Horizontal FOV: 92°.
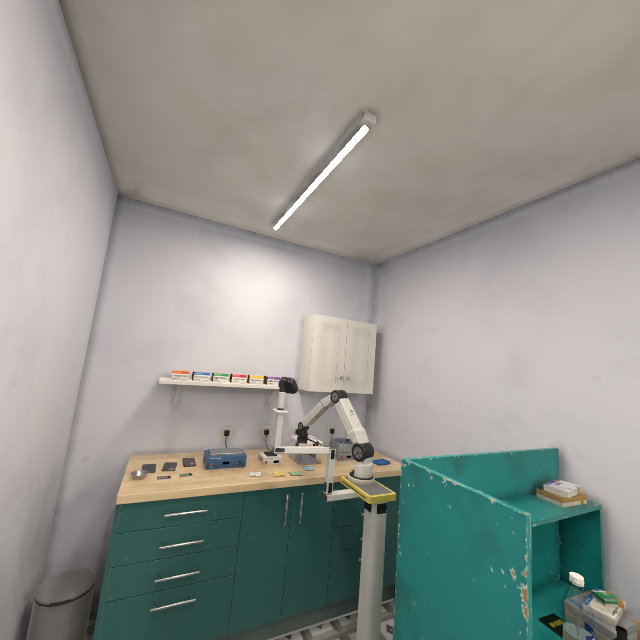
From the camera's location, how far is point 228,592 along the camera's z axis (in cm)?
161.7

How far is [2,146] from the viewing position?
0.765 m

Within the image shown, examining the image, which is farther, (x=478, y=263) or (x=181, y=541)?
(x=478, y=263)

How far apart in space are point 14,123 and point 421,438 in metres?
2.463

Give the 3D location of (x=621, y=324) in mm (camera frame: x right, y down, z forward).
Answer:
(1287, 19, 1302)

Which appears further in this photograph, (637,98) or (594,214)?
(594,214)

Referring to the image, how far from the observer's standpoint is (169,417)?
2.077 m

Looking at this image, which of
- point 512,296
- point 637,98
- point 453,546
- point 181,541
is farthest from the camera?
point 512,296

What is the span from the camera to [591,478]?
131.7 cm

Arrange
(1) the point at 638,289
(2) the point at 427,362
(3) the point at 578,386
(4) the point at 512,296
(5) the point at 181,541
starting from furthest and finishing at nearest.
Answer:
(2) the point at 427,362 > (4) the point at 512,296 > (5) the point at 181,541 > (3) the point at 578,386 > (1) the point at 638,289

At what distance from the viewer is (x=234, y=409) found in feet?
7.461

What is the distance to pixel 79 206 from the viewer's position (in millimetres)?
1376

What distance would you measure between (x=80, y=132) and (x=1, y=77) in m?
0.609

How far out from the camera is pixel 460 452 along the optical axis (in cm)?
188.8

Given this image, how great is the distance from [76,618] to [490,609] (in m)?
1.961

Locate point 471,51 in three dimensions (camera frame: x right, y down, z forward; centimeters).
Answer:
(47.6, -84.4, 95.9)

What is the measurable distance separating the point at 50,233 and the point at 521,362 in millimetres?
2209

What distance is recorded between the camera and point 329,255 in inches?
109.04

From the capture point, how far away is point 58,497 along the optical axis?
1783 millimetres

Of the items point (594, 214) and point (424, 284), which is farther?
point (424, 284)

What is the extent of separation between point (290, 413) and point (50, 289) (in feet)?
5.728

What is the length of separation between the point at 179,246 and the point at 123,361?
87.1 cm

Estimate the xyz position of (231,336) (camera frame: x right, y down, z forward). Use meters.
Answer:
(-0.671, 0.125, 2.312)
